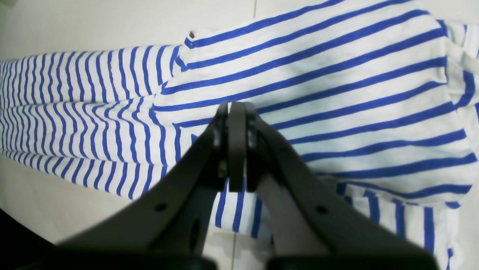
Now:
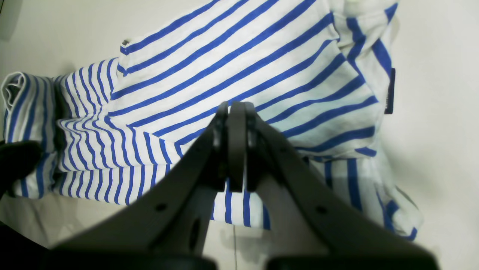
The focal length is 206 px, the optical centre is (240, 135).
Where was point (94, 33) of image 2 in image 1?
[112, 12]
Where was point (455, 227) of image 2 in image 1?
[441, 254]
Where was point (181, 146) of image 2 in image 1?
hidden
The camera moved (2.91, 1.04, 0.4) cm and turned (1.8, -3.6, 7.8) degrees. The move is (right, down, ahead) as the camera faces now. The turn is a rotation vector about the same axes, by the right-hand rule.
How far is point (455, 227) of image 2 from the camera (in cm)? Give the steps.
Same point in image 1: (441, 254)
Lens distortion: too large to triangulate
Estimated depth ≈ 14.1 cm
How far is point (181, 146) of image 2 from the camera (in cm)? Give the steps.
Same point in image 1: hidden, so can't triangulate
Estimated depth ≈ 21.8 cm
